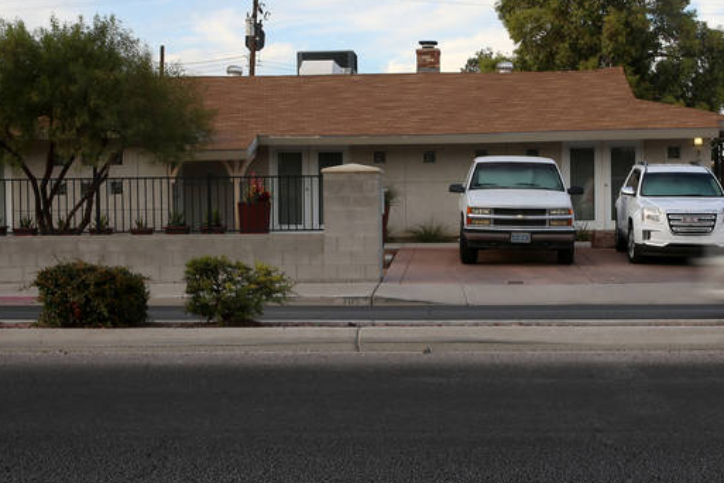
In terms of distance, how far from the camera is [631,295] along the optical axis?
1657cm

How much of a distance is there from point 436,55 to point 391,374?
30.3m

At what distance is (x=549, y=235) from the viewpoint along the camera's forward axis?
21.5m

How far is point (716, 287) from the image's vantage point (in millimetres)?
12972

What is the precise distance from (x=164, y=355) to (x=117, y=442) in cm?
357

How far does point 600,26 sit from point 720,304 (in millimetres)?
31868

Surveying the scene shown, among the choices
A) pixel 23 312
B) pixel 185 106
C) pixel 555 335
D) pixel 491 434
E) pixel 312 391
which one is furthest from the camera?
pixel 185 106

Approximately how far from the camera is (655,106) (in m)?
29.4

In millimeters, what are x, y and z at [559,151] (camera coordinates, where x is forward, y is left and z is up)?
(29181, -4785, 2171)

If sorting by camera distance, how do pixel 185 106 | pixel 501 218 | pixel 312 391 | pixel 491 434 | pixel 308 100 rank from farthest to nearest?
pixel 308 100 → pixel 185 106 → pixel 501 218 → pixel 312 391 → pixel 491 434

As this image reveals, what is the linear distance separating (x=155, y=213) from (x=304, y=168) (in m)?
5.29

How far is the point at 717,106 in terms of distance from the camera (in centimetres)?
4613

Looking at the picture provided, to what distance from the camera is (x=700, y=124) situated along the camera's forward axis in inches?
1075

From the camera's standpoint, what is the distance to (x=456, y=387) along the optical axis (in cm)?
883

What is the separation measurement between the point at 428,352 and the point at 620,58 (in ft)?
119

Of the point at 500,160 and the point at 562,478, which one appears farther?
the point at 500,160

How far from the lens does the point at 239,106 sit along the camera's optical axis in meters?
31.6

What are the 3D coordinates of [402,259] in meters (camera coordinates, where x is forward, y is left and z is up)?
(23.54, -0.80, -0.34)

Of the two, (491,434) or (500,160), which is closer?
(491,434)

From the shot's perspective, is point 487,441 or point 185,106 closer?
point 487,441

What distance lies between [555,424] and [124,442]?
2584 mm

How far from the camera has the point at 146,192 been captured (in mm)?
27536

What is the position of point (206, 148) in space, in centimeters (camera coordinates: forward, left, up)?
(2734, 345, 206)
